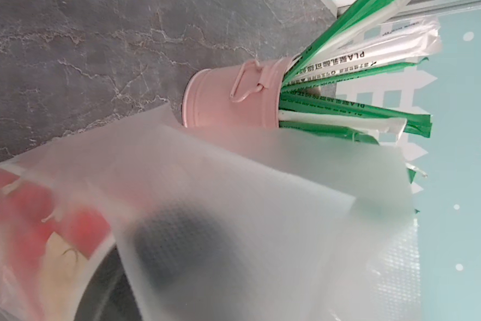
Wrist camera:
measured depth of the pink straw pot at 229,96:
13.6 inches.
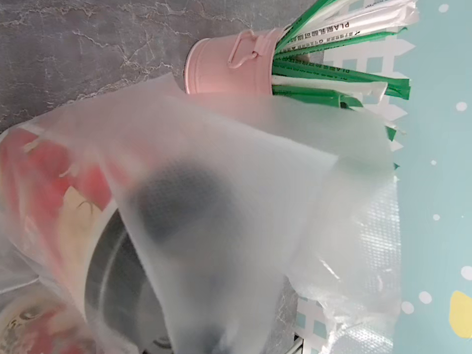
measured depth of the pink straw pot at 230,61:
13.6 inches.
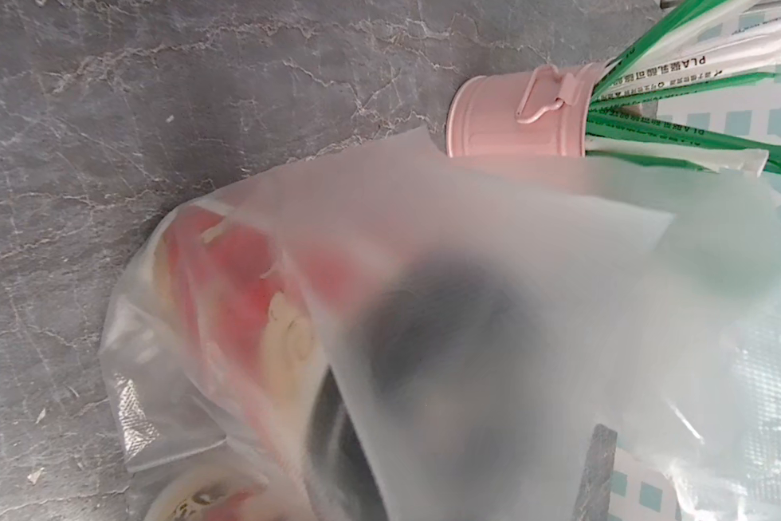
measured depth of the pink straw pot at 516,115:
14.1 inches.
